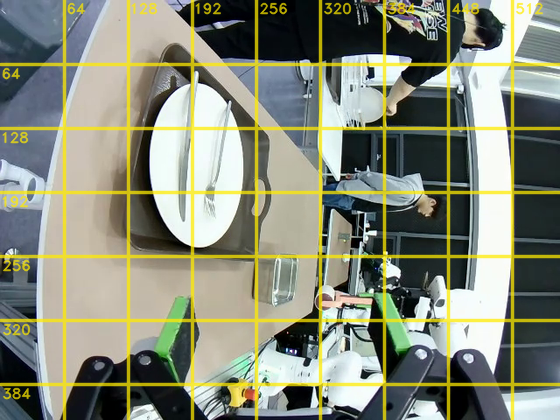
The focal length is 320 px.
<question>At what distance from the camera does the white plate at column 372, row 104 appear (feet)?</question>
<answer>6 feet</answer>
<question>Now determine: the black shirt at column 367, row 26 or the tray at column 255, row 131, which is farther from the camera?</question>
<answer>the black shirt</answer>
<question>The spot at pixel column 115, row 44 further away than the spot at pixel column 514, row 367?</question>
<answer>nope</answer>
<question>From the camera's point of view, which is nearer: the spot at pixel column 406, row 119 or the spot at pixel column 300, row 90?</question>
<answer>the spot at pixel column 300, row 90</answer>
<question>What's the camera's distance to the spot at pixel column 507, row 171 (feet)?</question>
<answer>11 feet</answer>
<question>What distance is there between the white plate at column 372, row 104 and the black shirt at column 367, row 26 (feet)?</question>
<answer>3 feet</answer>
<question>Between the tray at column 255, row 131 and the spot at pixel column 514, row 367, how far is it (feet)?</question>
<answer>15 feet</answer>
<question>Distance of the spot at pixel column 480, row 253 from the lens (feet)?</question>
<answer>12 feet</answer>
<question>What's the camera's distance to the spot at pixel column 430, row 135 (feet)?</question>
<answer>14 feet</answer>
